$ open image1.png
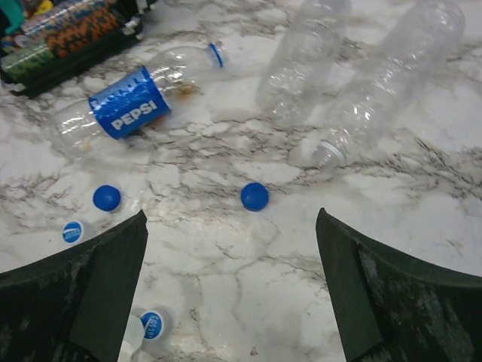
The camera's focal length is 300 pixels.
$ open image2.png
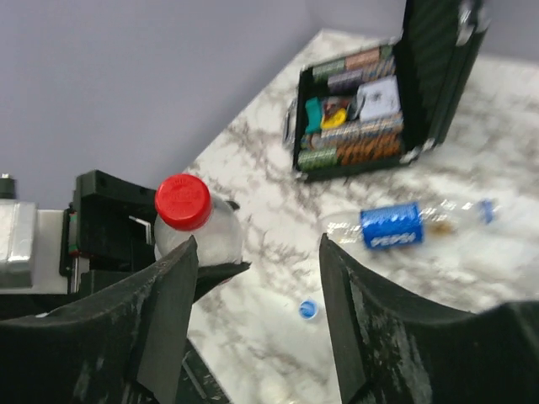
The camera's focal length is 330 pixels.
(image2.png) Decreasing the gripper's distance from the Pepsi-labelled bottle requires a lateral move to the right.
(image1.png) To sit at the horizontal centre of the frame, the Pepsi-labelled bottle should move right.
